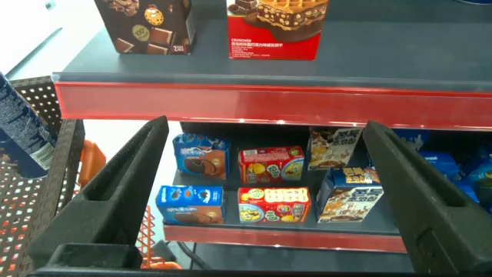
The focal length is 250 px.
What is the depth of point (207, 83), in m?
0.260
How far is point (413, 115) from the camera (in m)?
0.257
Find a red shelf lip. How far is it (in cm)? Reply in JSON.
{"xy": [419, 108], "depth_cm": 25.2}
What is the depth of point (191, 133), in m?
0.625
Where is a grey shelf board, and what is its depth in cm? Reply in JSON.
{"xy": [412, 45], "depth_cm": 28.6}
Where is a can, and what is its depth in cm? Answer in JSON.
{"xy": [28, 138], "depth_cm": 27.6}
